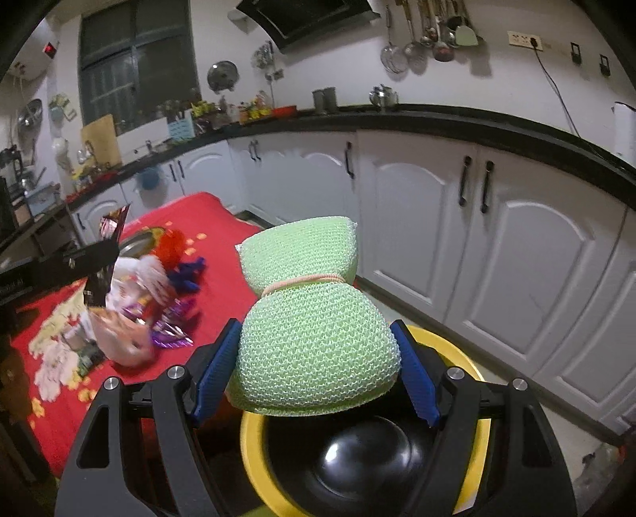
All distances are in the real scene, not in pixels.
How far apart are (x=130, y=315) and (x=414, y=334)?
36.7cm

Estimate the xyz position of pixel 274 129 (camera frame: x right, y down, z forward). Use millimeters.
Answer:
(-200, -625, 1027)

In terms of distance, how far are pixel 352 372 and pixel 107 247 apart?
0.17 metres

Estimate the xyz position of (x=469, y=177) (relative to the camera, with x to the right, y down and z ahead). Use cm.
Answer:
(36.3, -19.8, 47.0)

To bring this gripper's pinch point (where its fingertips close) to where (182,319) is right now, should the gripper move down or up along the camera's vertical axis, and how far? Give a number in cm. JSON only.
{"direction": "down", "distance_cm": 3.5}

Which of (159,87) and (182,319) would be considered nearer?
(182,319)

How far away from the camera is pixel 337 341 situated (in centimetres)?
9.6

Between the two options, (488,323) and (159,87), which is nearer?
(488,323)

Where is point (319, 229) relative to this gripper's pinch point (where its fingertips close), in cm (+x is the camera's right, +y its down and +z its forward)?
(0.1, -5.6, 2.2)

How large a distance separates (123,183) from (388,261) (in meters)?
1.65

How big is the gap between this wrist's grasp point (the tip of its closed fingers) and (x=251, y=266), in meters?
0.05

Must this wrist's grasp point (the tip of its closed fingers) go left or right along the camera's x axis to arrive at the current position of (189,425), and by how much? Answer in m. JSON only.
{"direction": "left", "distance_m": 0.039}

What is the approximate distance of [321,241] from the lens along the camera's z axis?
0.467 feet

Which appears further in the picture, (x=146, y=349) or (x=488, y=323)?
(x=488, y=323)

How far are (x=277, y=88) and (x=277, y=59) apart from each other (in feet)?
0.91

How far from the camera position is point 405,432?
0.36 metres

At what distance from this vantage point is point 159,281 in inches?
10.08

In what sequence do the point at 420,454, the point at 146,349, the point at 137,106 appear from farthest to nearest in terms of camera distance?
1. the point at 137,106
2. the point at 420,454
3. the point at 146,349

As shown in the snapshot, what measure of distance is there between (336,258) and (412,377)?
73 mm

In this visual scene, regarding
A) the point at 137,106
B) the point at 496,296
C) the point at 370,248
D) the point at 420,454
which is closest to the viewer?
the point at 420,454

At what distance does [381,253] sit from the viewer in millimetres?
868

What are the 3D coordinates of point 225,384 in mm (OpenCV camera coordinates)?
(-37, 50, 84)

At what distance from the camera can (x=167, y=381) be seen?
6.4 cm

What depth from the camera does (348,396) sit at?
9.0cm

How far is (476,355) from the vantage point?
682 mm

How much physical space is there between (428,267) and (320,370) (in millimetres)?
712

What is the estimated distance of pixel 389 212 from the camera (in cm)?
73.9
